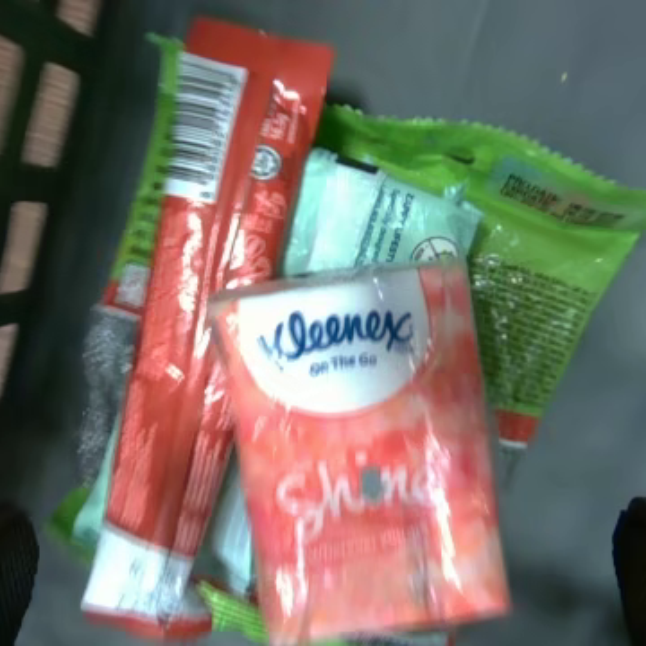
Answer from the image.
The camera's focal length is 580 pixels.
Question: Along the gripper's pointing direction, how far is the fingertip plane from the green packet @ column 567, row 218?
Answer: Roughly 86 millimetres.

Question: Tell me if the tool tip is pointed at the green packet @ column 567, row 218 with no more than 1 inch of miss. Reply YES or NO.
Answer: NO.

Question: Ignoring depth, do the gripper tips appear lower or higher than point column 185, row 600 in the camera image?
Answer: Higher.

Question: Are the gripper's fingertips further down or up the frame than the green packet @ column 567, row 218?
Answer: Down.

